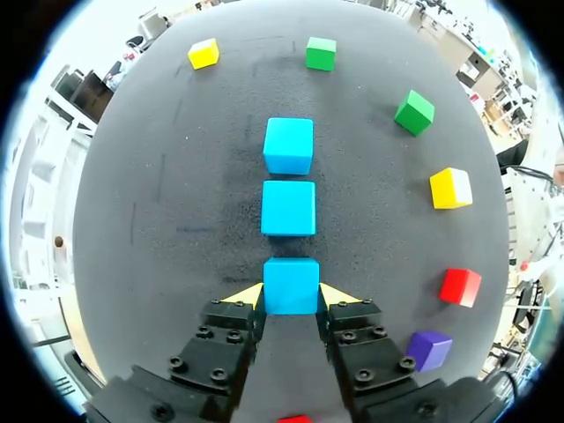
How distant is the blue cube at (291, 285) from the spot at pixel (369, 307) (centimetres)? 4.2cm.
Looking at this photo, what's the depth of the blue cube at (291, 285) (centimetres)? 9.3cm.
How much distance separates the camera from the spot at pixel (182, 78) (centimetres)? 16.0cm.
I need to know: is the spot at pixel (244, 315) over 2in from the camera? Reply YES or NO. YES.
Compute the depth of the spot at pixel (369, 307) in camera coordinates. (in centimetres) 7.1cm.
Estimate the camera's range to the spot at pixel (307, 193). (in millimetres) 104mm.
